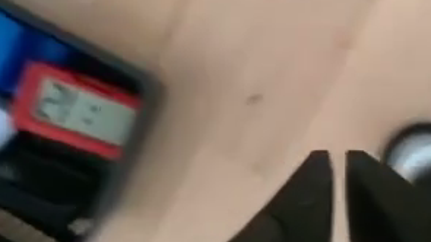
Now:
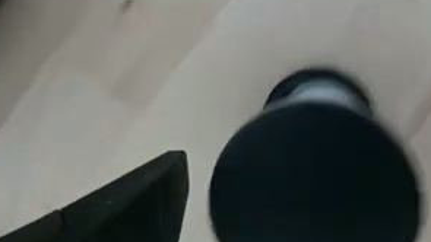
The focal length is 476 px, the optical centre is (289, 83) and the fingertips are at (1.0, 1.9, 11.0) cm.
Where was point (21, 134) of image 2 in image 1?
[183, 214]
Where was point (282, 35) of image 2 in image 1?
[381, 101]
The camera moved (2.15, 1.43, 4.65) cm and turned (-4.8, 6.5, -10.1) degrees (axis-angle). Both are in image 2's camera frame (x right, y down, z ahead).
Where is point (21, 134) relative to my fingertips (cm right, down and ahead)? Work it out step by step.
Same point in image 1: (183, 214)
Lens distortion: small
Without the rotation = (183, 214) rotated by (4.8, -6.5, 10.1) degrees = (109, 150)
Parallax in x = 109 − 21 = 88 px
Pixels from centre = 109 − 289 = -180 px
Depth = (focal length × move right − pixels from centre × move ahead) / parallax = (476 × 2.15 − (-180) × 4.65) / 88 = (1023.4 − (-837)) / 88 = 1860.4 / 88 = 21.1 cm
Right of the camera = (x − centre x) × depth / focal length = (21 − 289) × 21.1 / 476 = -11.9 cm
Down from the camera = (y − centre y) × depth / focal length = (134 − 83) × 21.1 / 476 = 2.3 cm
Offset = (right, down, depth) − fingertips = (-11.9, 2.3, 21.1) − (1.0, 1.9, 11.0) = (-12.9, 0.4, 10.1) cm
Between the fingers? no
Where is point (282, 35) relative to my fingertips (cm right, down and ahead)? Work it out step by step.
Same point in image 1: (381, 101)
Lens distortion: small
Without the rotation = (381, 101) rotated by (4.8, -6.5, 10.1) degrees = (325, 72)
Parallax in x = 325 − 282 = 43 px
Pixels from centre = 325 − 289 = 36 px
Depth = (focal length × move right − pixels from centre × move ahead) / parallax = (476 × 2.15 − 36 × 4.65) / 43 = (1023.4 − 167.4) / 43 = 856 / 43 = 19.9 cm
Right of the camera = (x − centre x) × depth / focal length = (282 − 289) × 19.9 / 476 = -0.3 cm
Down from the camera = (y − centre y) × depth / focal length = (35 − 83) × 19.9 / 476 = -2.0 cm
Offset = (right, down, depth) − fingertips = (-0.3, -2.0, 19.9) − (1.0, 1.9, 11.0) = (-1.3, -3.9, 8.9) cm
Between the fingers? no
